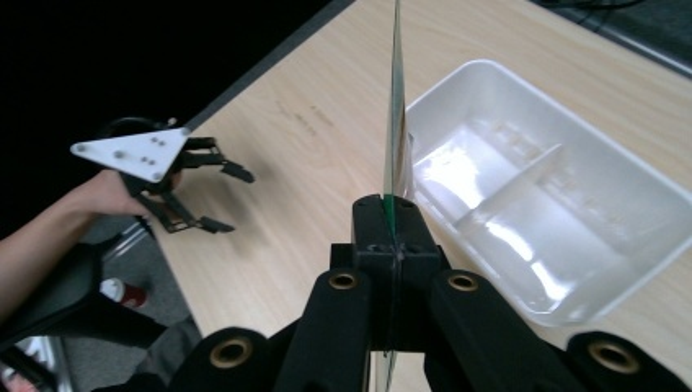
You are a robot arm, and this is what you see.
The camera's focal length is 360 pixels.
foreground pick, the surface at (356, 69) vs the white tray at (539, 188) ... The white tray at (539, 188)
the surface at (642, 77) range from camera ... 0.397 m
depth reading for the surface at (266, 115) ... 0.528 m
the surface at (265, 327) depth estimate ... 0.405 m
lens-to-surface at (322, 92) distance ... 0.516 m
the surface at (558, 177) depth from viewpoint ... 0.362 m
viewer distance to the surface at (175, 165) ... 0.394 m
